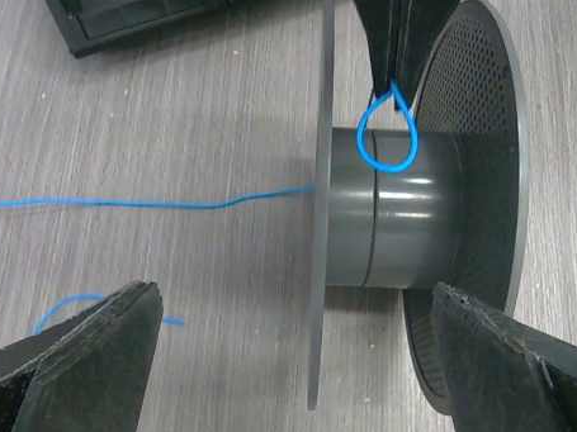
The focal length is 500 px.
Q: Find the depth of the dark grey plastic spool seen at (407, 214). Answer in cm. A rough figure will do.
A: 22 cm
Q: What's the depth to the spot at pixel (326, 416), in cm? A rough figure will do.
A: 32 cm
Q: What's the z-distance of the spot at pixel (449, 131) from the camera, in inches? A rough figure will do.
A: 9 in
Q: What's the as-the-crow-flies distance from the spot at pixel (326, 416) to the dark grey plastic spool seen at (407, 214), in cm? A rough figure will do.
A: 17 cm
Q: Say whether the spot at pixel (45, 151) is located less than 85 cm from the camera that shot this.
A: yes
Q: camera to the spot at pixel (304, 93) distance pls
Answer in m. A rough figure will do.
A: 0.39 m
